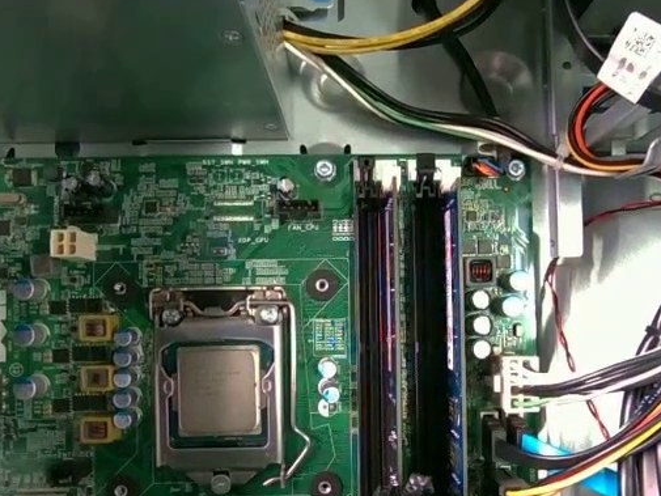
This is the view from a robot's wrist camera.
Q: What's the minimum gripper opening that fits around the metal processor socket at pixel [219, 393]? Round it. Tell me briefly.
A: Close to 0.05 meters.
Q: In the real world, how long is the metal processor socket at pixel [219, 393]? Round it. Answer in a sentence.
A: It measures roughly 0.07 meters.
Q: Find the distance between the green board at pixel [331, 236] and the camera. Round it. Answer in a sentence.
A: It's 0.20 meters away.
